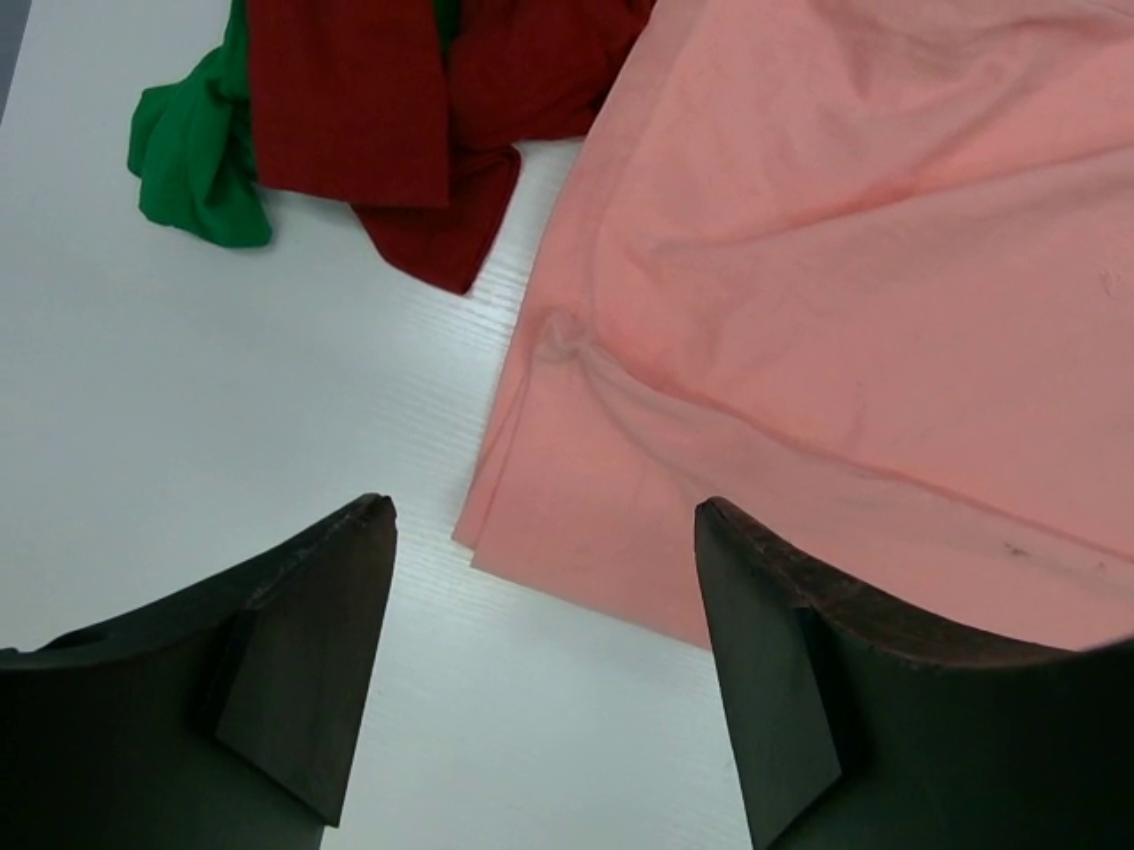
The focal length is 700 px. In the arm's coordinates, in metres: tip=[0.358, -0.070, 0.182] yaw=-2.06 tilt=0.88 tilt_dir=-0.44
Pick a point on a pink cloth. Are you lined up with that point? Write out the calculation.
Pink cloth: pixel (828, 301)
Where the gripper would land if lowered vertically: (582, 465)
Gap right in the picture ≈ 0.108 m
Gap up in the picture ≈ 0.071 m
Picture right, in the arm's axes = (cos(yaw), sin(yaw)) = (cos(-2.06), sin(-2.06)) = (-0.470, -0.883)
Picture up, in the arm's axes = (-sin(yaw), cos(yaw)) = (0.883, -0.470)
Move = gap right · picture right + gap up · picture up = 0.108 · (-0.470, -0.883) + 0.071 · (0.883, -0.470) = (0.012, -0.129) m
Target = tip + move = (0.358, -0.070) + (0.012, -0.129) = (0.370, -0.199) m
Distance to move = √(0.012² + (-0.129)²) = 0.130 m
Lined up (within 0.02 m)? 0.130 ≥ 0.02, so no
